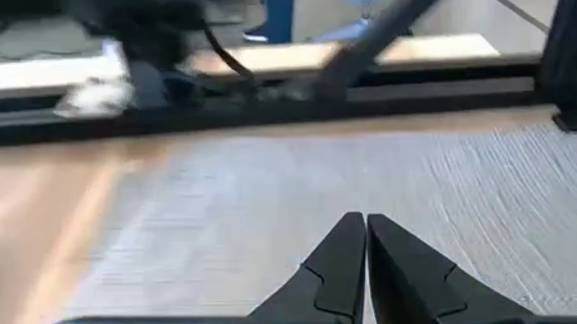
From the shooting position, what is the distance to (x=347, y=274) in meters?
0.07

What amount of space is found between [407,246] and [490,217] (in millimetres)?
194

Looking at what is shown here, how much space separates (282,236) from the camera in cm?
25.2

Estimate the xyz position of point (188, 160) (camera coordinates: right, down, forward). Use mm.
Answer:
(-75, -1, 323)

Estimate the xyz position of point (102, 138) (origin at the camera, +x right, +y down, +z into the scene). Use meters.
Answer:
(-0.152, -0.019, 0.356)

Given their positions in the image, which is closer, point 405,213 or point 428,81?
point 405,213

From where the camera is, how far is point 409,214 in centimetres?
25.5

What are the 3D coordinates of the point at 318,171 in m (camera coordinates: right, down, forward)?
(0.022, 0.007, 0.297)

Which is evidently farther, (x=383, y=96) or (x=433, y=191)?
(x=383, y=96)

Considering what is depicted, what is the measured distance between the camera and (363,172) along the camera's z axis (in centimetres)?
29.2

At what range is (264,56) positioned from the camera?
0.41 meters

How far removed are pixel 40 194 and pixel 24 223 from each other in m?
0.03

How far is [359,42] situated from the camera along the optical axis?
0.32 meters

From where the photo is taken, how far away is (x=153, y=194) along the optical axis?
0.29 meters

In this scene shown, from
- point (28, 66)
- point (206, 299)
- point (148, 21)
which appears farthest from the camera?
point (28, 66)

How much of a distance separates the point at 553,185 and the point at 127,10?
1.047 feet

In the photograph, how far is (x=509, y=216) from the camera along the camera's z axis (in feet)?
0.80

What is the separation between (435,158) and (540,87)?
138 millimetres

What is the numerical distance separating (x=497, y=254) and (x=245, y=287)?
0.14 meters

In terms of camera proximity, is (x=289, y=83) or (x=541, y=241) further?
(x=289, y=83)

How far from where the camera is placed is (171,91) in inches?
13.72

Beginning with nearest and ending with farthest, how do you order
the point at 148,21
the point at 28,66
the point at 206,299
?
the point at 206,299
the point at 148,21
the point at 28,66

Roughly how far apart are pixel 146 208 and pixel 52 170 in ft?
0.32
